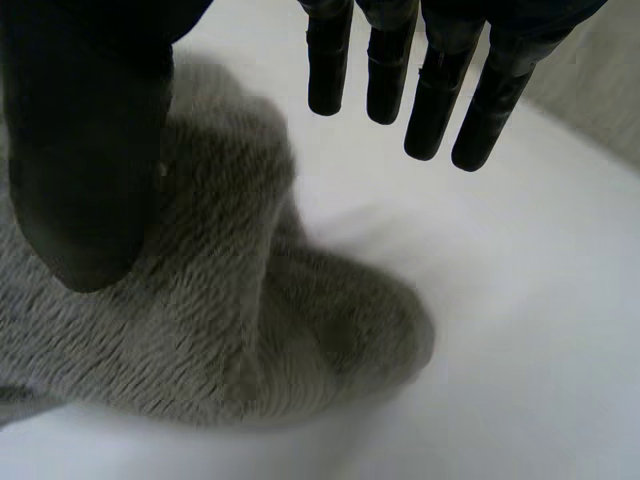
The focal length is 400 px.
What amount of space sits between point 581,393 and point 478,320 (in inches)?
2.72

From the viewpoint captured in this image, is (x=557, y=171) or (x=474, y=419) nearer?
(x=474, y=419)

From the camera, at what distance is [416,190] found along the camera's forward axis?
1.124 ft

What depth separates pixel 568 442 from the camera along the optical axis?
0.212 m

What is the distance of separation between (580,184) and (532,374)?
0.317 meters

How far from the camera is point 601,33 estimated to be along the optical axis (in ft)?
1.701

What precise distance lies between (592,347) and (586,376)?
30 millimetres

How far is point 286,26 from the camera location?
55.6 centimetres

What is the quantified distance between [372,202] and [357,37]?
394 mm

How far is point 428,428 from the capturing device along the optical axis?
0.204 metres

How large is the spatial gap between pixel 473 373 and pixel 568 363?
7.1cm

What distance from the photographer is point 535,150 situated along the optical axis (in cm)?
48.6

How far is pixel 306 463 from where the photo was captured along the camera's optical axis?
0.182 meters

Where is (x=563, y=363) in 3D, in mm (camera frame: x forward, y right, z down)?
(246, 155, 80)

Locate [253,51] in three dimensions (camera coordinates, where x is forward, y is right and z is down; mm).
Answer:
(470, -75, -222)

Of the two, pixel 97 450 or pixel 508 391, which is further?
pixel 508 391

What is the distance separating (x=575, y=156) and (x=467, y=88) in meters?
0.176

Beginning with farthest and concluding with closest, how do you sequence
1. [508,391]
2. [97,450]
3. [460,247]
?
[460,247] → [508,391] → [97,450]

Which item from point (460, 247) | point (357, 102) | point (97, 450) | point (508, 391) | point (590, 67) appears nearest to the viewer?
point (97, 450)

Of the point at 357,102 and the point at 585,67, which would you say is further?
the point at 585,67

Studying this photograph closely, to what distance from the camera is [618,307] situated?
0.303 m

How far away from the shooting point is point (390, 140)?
386mm

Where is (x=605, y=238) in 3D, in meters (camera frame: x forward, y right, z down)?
(0.380, 0.281, 0.002)
